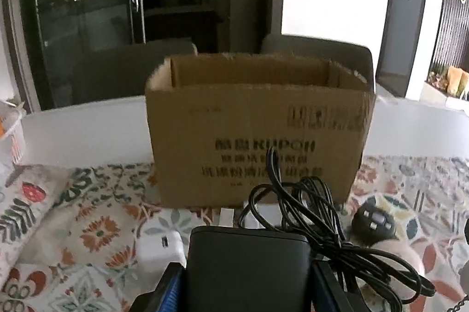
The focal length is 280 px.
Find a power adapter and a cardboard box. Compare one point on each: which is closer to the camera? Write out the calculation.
Power adapter: at (246, 286), depth ≈ 10.4 cm
Cardboard box: at (218, 111), depth ≈ 25.2 cm
Compare the depths: 10.4 < 25.2
Answer: power adapter
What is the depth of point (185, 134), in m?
0.267
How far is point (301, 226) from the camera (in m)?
0.134
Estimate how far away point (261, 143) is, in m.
0.279
